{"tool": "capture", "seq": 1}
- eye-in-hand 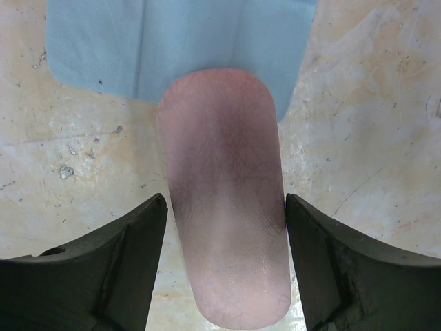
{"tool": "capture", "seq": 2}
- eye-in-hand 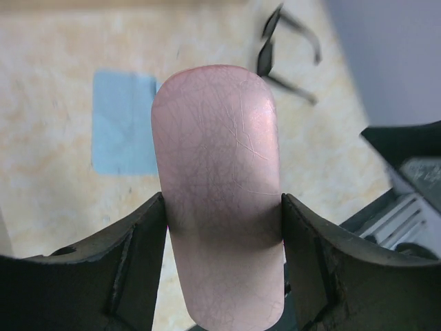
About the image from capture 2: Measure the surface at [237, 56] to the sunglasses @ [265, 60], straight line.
Straight line: 4.9 cm.

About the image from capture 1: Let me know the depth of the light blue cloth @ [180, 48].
Somewhere near 14.7 cm.

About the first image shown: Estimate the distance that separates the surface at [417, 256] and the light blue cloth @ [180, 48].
My estimate is 13.9 cm.

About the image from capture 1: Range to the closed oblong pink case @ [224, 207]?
13.8 cm from the camera.

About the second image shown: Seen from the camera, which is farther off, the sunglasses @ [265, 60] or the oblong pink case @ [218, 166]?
The sunglasses lies farther out.

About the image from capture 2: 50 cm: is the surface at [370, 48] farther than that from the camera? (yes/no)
Yes

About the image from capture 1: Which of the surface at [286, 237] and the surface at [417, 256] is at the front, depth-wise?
the surface at [417, 256]

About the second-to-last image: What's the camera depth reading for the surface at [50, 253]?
I'd estimate 7.3 cm.

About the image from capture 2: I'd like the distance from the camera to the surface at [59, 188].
Estimated at 29.4 cm.

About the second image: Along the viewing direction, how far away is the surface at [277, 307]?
Approximately 14.9 cm.

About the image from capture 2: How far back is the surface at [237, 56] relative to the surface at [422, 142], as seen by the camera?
The surface at [237, 56] sits 18.6 cm further back.

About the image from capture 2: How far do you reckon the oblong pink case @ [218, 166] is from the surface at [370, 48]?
Straight line: 68.7 cm.

